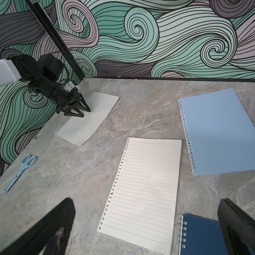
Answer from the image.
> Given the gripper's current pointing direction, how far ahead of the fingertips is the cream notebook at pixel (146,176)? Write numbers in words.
Twenty-four centimetres
